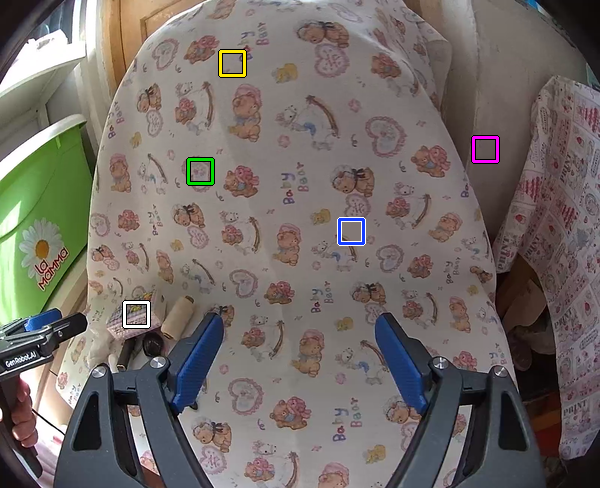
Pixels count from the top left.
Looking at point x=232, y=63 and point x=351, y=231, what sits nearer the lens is point x=232, y=63.
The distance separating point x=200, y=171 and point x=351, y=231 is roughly 0.159m.
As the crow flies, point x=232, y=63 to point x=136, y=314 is 0.261m.
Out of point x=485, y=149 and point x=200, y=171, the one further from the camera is point x=485, y=149.
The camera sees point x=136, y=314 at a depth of 0.201m.
